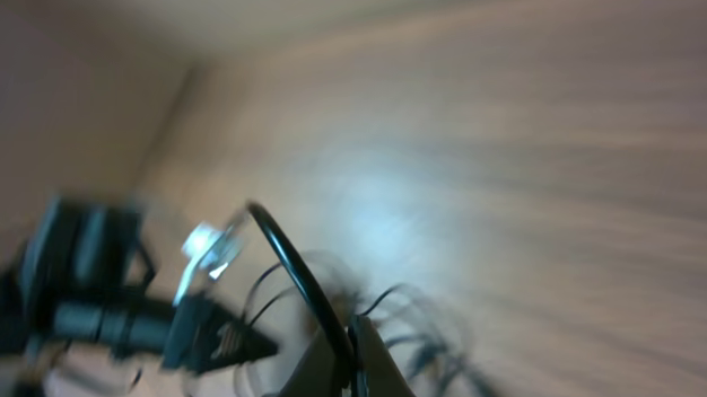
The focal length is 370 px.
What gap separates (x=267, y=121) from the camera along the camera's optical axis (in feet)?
1.953

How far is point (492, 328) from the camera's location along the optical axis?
0.981 feet

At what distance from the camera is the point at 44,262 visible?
0.842 ft

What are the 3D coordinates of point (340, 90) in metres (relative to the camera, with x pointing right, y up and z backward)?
(-0.018, 0.152, -0.518)

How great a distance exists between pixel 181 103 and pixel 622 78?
2.666 feet

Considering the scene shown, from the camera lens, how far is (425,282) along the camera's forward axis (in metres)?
0.346

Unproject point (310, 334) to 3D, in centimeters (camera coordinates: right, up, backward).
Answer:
(-4.7, -14.8, -39.8)

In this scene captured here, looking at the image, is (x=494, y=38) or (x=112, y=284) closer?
(x=112, y=284)

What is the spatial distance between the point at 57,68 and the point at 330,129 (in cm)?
58.7

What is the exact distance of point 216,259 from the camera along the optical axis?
1.117ft

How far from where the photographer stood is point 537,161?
0.327 metres

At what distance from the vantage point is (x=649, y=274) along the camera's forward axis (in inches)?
10.05

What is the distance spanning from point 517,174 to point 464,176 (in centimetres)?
4.9

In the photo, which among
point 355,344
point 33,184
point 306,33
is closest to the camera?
point 355,344

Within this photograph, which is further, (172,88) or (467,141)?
(172,88)

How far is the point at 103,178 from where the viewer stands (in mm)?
779

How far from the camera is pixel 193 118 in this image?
754mm

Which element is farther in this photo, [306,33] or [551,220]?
[306,33]

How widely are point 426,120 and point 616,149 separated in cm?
18.2

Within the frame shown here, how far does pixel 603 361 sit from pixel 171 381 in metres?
0.514

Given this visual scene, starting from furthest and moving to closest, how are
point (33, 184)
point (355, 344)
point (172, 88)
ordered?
point (172, 88) > point (33, 184) > point (355, 344)

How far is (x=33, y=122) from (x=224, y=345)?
67.5cm

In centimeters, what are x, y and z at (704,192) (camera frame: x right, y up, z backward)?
(24.3, 0.4, -25.5)
